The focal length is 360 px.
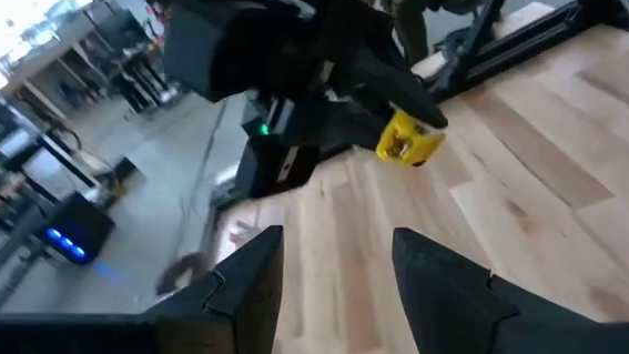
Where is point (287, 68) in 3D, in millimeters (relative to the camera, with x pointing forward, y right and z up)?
(208, -15, 62)

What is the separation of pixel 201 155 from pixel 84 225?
1.317 metres

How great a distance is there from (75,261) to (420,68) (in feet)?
12.114

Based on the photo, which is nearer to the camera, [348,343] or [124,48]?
[348,343]

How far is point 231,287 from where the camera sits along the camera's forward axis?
0.067 meters

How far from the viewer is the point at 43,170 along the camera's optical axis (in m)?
4.072

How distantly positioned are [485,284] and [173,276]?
1.995 feet

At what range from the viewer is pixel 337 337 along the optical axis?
0.395 meters

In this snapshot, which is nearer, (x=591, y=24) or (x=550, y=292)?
(x=550, y=292)

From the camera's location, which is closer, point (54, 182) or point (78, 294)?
point (78, 294)

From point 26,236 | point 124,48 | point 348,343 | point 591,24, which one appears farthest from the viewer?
point 124,48

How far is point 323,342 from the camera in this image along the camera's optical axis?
0.399 meters

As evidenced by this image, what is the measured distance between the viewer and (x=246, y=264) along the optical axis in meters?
0.078

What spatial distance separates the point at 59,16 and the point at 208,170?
8.966 ft

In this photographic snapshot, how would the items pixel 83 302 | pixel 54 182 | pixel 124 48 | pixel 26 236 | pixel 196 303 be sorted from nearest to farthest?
pixel 196 303 → pixel 83 302 → pixel 26 236 → pixel 54 182 → pixel 124 48

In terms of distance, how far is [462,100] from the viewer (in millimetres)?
608

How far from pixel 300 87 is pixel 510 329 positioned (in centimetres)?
18.3

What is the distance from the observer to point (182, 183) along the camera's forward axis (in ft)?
12.015

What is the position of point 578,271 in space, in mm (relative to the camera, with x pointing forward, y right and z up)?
(323, 239, -85)

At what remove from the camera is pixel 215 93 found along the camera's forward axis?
0.183m

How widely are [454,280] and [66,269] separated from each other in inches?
171.79

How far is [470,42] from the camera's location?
57.7cm

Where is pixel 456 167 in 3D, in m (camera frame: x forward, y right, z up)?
(0.500, 0.196, 0.014)
